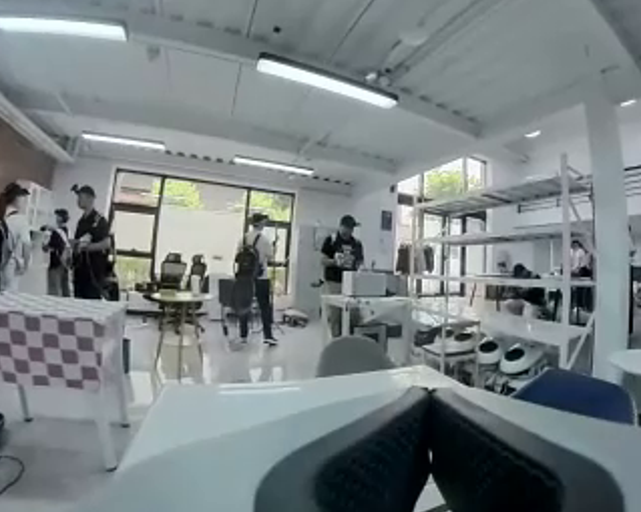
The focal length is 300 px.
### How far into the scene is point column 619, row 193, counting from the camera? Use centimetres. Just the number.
156.9

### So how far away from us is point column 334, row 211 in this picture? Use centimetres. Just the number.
545.3

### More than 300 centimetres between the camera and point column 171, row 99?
yep

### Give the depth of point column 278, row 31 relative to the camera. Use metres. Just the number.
2.215

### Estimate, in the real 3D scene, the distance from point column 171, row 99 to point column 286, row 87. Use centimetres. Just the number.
152.3

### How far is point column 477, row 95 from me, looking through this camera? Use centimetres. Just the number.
257.5

